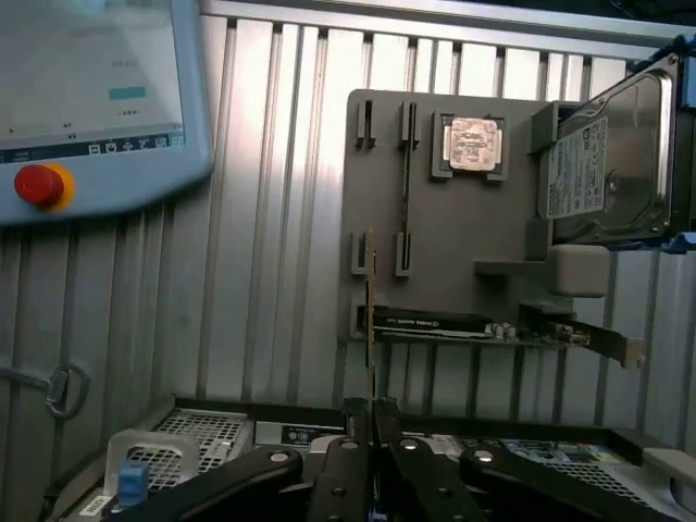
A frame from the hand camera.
**Question:** Range to the surface at (309, 134) (cm)? Return JSON.
**Answer:** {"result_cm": 37.3}

**Question:** How far is the dark expansion card at (468, 325) located from the tray at (457, 228) (cm)? Return JSON.
**Answer:** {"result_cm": 10.2}

**Question:** Judging by depth only, is the surface at (401, 394) nearer to the viewer than the dark expansion card at (468, 325)? Return JSON.
**Answer:** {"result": false}

**Question:** How far from the camera would you say the tray at (457, 228) is (cm)? Return JSON.
**Answer:** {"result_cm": 37.0}

**Question:** Identify whichever of the surface at (219, 132) and the surface at (483, 473) lies farther from the camera. Return JSON.
**Answer:** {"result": "surface at (219, 132)"}

**Question:** Give me the range from the camera to the teach pendant at (87, 98). [cm] Return JSON.
**Answer:** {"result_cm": 33.4}

**Question:** how far away is the surface at (94, 275) from the camera in this shot
[cm] Return JSON.
**Answer:** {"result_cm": 36.5}

**Question:** What's the distance to the surface at (172, 399) from the camera position (cm)? Return JSON.
**Answer:** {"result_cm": 36.0}

